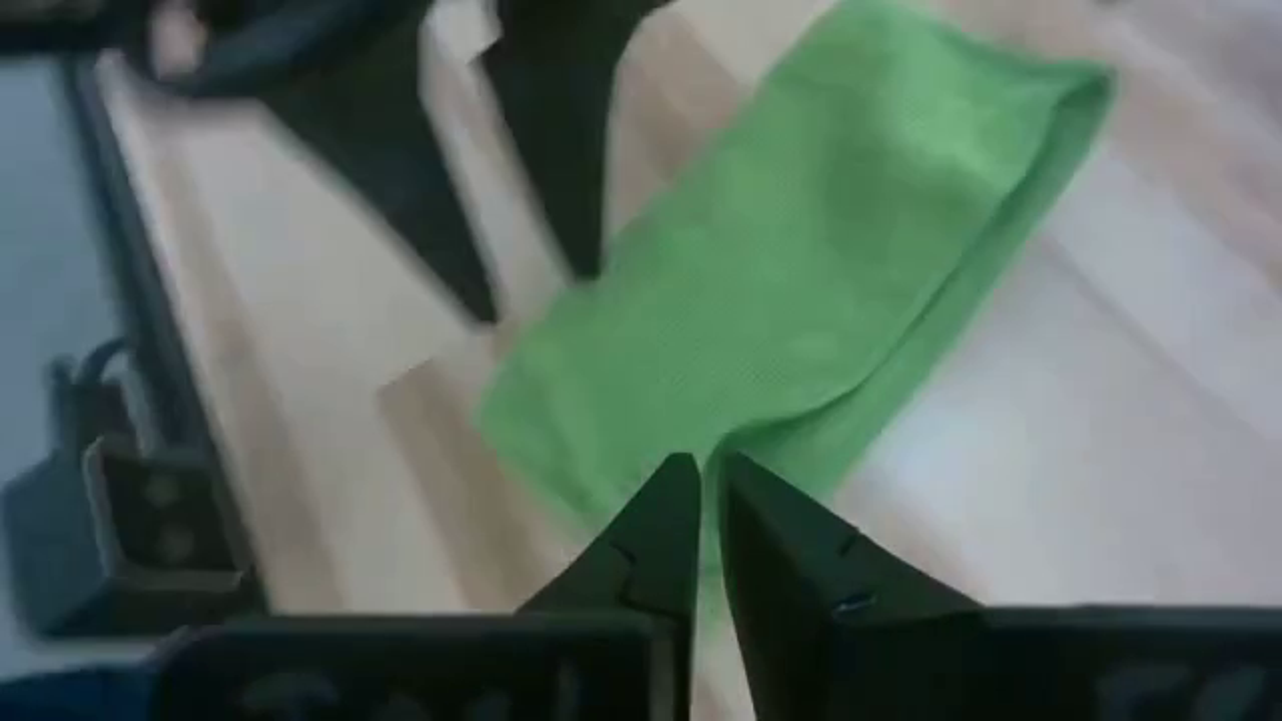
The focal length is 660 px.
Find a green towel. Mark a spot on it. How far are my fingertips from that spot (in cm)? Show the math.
Where the fingertips would meet: at (706, 475), depth ≈ 10.9 cm
Green towel: at (772, 317), depth ≈ 20.6 cm
Ahead = object depth − fingertip depth = 20.6 − 10.9 = 9.7 cm
Right of the fingertips ≈ 3.0 cm
Down from the fingertips ≈ -3.3 cm
Total distance = √(ahead² + right² + down²) = √(9.7² + 3.0² + (-3.3)²) = 10.7 cm
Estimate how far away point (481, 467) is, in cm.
21.0
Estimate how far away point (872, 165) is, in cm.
20.5
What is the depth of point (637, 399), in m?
0.203
